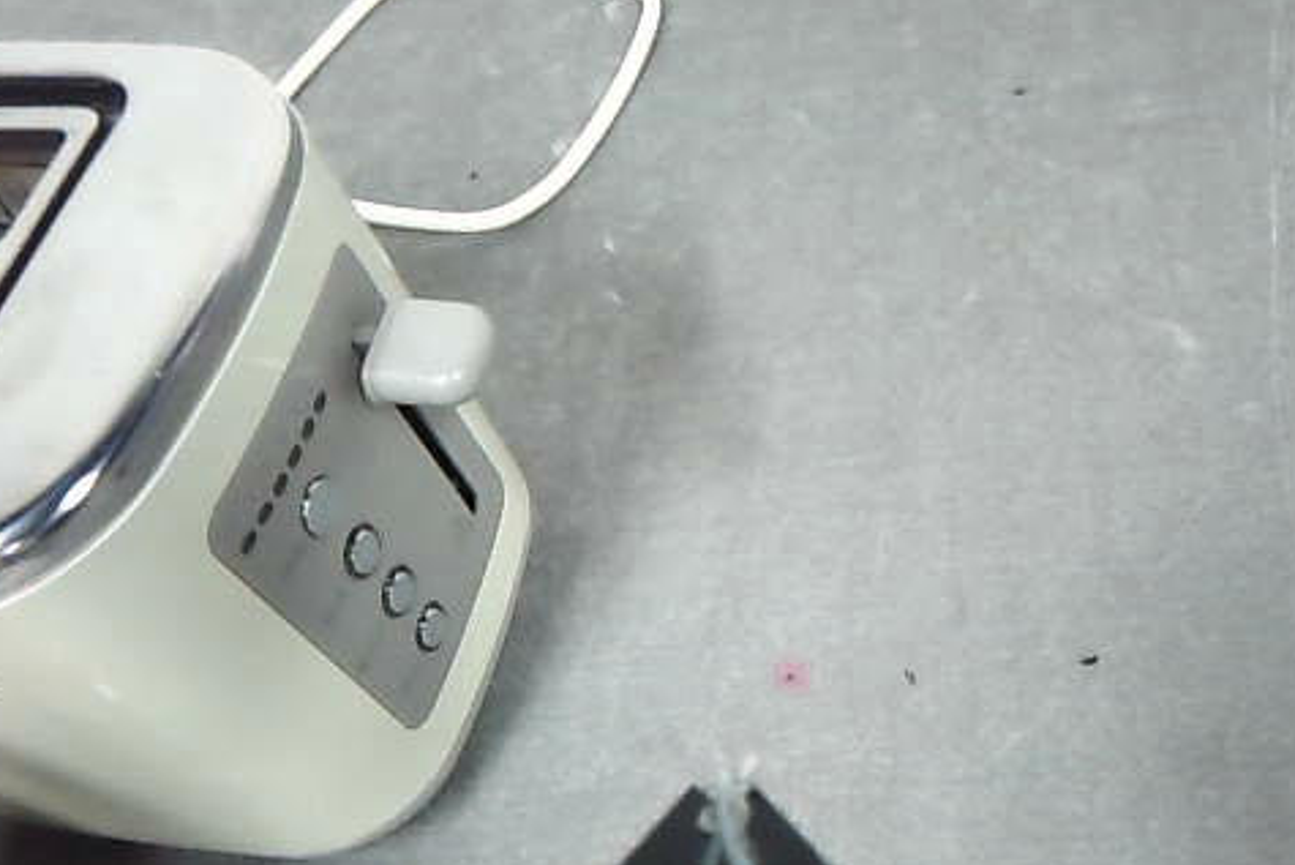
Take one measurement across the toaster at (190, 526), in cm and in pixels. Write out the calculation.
Physical size ≈ 20.1 cm
Endpoints: (190, 50), (190, 844)
Size in the image = 844 - 50 = 794 px
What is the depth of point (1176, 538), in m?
0.378
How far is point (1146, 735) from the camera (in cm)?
35.0
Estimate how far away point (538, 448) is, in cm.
43.8
